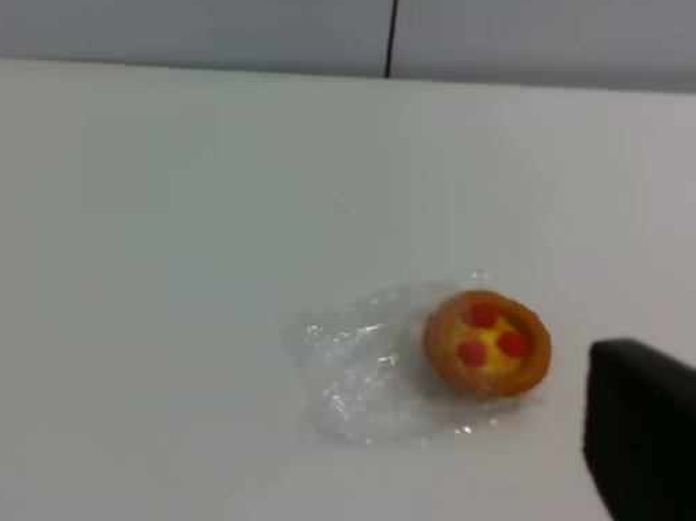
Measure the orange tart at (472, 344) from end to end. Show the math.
Real size ≈ 7.2 cm
Edges: (424, 344), (549, 344)
Size in the image = 549 − 424 = 125 px
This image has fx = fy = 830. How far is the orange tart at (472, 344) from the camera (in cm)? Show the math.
Distance = focal length × real size ÷ size in the image = 830 × 7.2 ÷ 125 = 47.8 cm
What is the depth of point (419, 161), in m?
0.659
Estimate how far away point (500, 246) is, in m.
0.593
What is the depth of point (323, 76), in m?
0.742
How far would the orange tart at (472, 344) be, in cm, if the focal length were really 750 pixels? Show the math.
Distance = focal length × real size ÷ size in the image = 750 × 7.2 ÷ 125 = 43.2 cm
